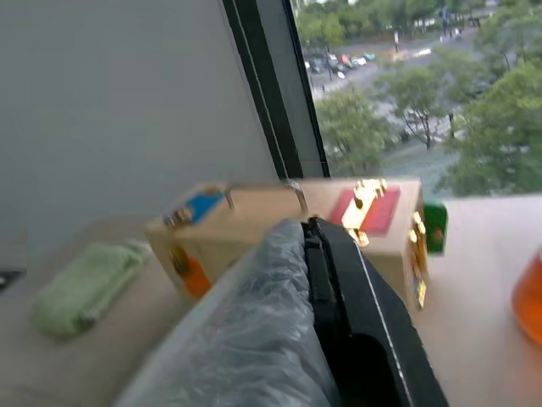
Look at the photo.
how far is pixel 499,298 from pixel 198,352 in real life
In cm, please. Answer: 34.2 centimeters
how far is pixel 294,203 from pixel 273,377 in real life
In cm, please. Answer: 26.8 centimeters
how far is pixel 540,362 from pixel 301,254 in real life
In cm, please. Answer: 30.3 centimeters
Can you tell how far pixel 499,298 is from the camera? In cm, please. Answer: 31.0 centimeters
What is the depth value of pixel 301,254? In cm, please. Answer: 7.8 centimeters
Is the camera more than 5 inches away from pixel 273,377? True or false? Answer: false
